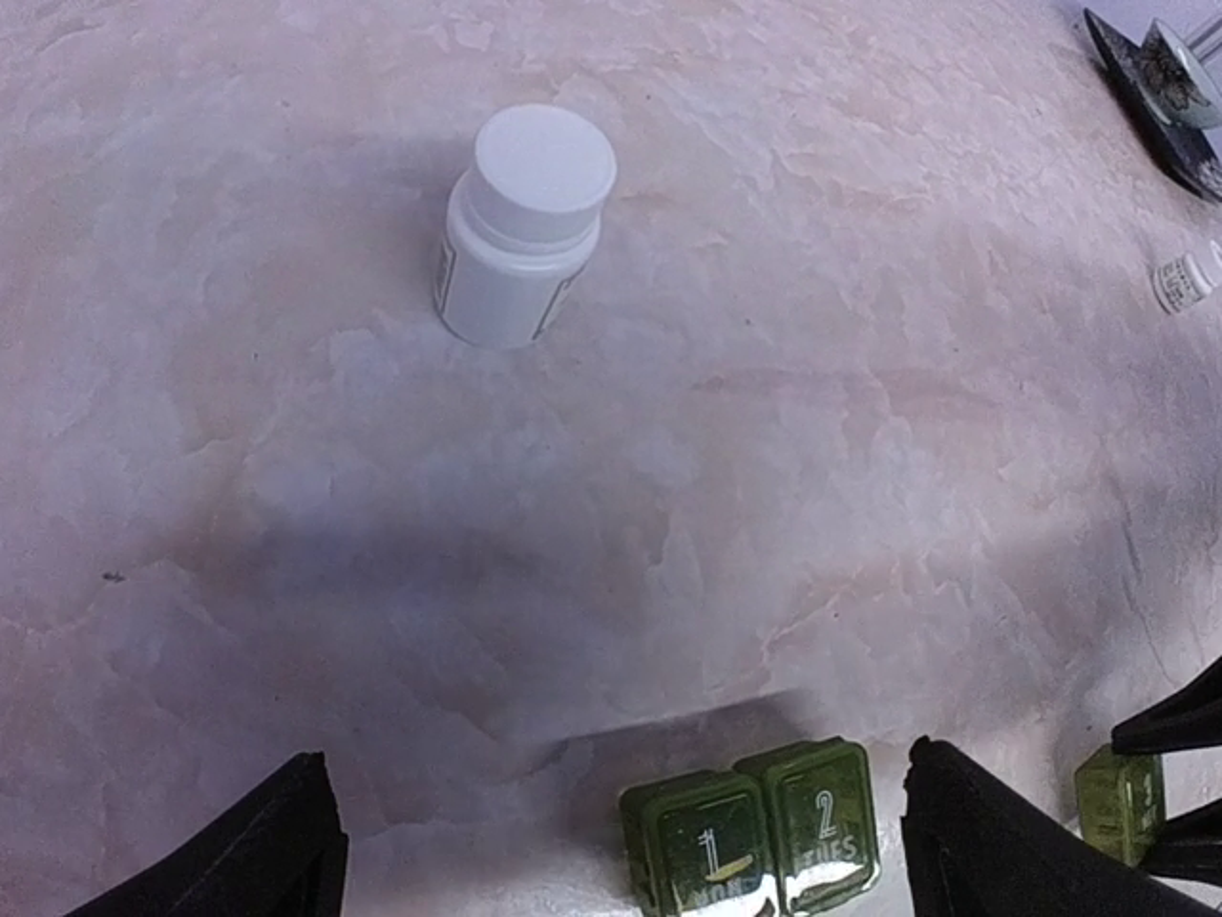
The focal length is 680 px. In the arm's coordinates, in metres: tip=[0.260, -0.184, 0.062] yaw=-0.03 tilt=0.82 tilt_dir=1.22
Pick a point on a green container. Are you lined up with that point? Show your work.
Green container: at (816, 782)
Going straight down, the gripper lands at: (542, 753)
Error right in the image ≈ 0.057 m
Error up in the image ≈ -0.009 m
Image right, in the arm's axes = (cos(yaw), sin(yaw)) = (cos(-0.03), sin(-0.03)) = (1.000, -0.030)
Image up, in the arm's axes = (-sin(yaw), cos(yaw)) = (0.030, 1.000)
Move = error right · image right + error up · image up = 0.057 · (1.000, -0.030) + (-0.009) · (0.030, 1.000) = (0.057, -0.011) m
Goal = tip + move = (0.260, -0.184) + (0.057, -0.011) = (0.317, -0.195) m
Distance to move = √(0.057² + (-0.011)²) = 0.058 m
Lined up (within 0.02 m)? 0.058 ≥ 0.02, so no
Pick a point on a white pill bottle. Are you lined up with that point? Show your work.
White pill bottle: at (524, 214)
Going straight down, the gripper lands at: (542, 753)
Error right in the image ≈ -0.017 m
Error up in the image ≈ 0.100 m
Image right, in the arm's axes = (cos(yaw), sin(yaw)) = (cos(-0.03), sin(-0.03)) = (1.000, -0.030)
Image up, in the arm's axes = (-sin(yaw), cos(yaw)) = (0.030, 1.000)
Move = error right · image right + error up · image up = -0.017 · (1.000, -0.030) + 0.100 · (0.030, 1.000) = (-0.014, 0.101) m
Goal = tip + move = (0.260, -0.184) + (-0.014, 0.101) = (0.246, -0.083) m
Distance to move = √((-0.014)² + 0.101²) = 0.102 m
Lined up (within 0.02 m)? 0.102 ≥ 0.02, so no
